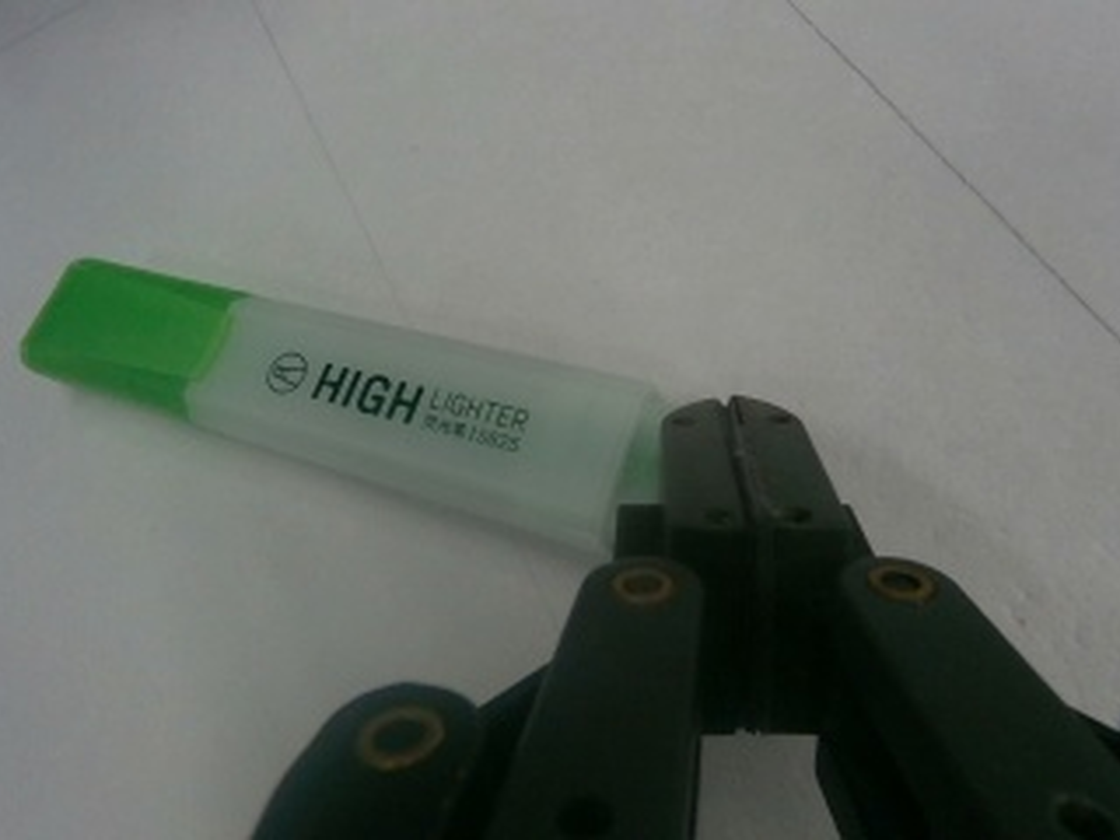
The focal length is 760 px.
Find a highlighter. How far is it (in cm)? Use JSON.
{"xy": [355, 411], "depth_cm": 11.9}
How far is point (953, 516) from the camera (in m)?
0.108
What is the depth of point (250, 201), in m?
0.153
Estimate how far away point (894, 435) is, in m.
0.113
